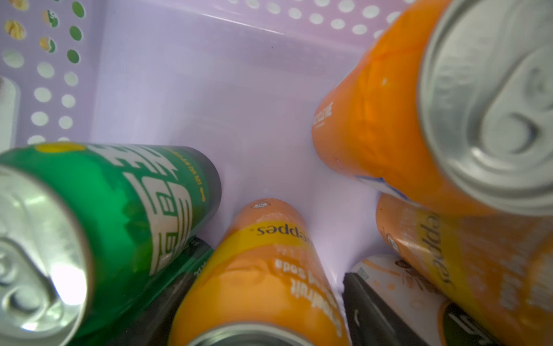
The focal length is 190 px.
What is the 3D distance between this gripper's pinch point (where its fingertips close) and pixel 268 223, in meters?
0.027

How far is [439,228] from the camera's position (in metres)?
0.096

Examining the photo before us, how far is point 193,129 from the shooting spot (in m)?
0.161

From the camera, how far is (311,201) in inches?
6.39

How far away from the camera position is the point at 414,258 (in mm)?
117

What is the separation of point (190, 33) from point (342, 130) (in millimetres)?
147

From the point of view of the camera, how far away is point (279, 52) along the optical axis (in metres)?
0.152

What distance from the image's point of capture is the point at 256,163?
0.161 m

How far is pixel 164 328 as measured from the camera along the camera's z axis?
6.5 cm

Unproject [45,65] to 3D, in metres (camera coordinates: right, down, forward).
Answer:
(-0.146, -0.065, 0.125)

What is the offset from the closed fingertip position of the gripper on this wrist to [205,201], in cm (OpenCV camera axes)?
(-4.0, -3.4, 2.3)

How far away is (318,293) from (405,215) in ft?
0.303

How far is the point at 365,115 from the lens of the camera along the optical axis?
0.202 ft

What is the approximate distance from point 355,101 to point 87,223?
8.9 centimetres

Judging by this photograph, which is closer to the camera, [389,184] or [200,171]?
[389,184]

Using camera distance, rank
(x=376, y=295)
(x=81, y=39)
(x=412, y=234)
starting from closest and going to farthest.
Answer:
(x=376, y=295)
(x=412, y=234)
(x=81, y=39)

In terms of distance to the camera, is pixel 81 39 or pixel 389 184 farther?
pixel 81 39

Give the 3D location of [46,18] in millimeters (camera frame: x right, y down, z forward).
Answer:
(-139, -90, 120)

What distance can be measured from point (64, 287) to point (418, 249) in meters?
0.153

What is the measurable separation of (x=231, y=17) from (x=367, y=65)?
13.2 cm

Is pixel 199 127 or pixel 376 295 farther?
pixel 199 127

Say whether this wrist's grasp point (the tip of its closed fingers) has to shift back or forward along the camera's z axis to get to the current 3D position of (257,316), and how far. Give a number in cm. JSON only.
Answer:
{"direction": "back", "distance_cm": 4.4}

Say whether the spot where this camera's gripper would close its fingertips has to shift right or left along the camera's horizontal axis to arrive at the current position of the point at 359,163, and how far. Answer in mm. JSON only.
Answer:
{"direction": "right", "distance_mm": 34}

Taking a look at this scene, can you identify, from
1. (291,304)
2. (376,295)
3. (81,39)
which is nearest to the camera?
(291,304)

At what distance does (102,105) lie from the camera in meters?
0.165

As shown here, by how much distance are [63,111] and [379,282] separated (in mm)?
252

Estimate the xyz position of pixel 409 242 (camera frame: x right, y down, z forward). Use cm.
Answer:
(8.5, 3.9, 11.7)
